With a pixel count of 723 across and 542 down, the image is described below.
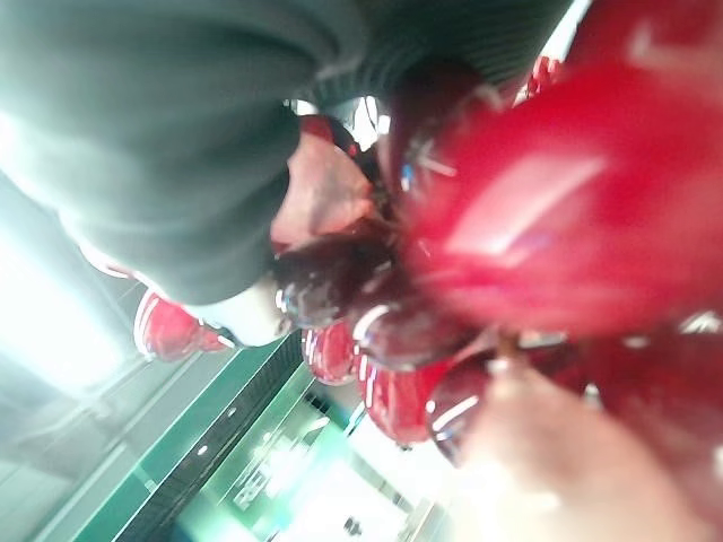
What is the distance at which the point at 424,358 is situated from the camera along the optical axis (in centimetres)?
6.3

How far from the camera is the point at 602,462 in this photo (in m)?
0.06

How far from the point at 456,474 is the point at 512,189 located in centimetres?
5.1

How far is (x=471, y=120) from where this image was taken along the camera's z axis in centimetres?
6.1

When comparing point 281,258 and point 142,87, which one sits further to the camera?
point 281,258

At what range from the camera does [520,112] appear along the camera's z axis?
57mm

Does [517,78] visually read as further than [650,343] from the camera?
Yes

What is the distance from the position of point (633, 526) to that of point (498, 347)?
3.9cm

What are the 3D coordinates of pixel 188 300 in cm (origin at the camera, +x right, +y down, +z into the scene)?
(-3.2, 0.3, 7.3)

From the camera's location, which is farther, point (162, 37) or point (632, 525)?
point (632, 525)

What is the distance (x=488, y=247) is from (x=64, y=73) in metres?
0.06

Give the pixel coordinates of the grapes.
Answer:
[507,226]

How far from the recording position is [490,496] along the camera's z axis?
0.198 feet

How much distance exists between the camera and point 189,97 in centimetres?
4.4

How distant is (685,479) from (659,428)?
1.8cm

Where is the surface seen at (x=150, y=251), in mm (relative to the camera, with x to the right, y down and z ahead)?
(-33, -6, 61)

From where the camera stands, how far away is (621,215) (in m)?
0.05

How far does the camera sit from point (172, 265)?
0.06 m
